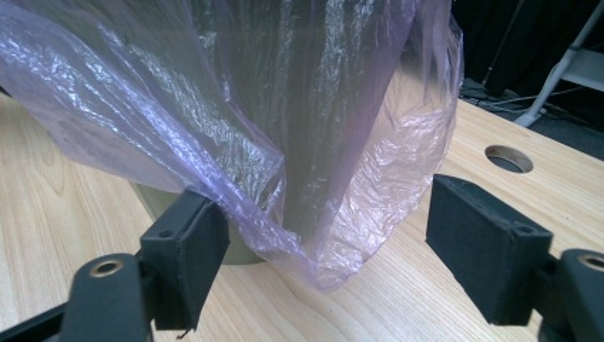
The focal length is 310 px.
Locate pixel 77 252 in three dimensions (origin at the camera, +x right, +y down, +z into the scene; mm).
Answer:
(-166, 61, 228)

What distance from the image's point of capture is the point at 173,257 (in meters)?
0.066

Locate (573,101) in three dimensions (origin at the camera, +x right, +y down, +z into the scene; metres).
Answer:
(1.438, -0.366, 1.626)

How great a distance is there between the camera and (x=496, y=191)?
30.2 cm

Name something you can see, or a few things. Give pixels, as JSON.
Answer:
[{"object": "liner hem", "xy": [285, 235]}]

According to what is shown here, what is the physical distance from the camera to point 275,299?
211mm

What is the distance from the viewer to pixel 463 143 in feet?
1.180

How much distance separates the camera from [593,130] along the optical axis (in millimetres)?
1599

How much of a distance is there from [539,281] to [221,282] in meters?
0.194

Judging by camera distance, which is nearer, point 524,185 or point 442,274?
point 442,274

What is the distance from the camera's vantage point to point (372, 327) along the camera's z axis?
0.659ft

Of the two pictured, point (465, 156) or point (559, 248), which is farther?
point (465, 156)

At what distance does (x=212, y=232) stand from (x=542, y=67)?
2.123 m

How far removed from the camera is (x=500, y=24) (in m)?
1.723

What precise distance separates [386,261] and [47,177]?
0.311 m

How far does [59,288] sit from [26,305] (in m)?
0.018

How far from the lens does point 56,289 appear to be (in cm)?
20.8
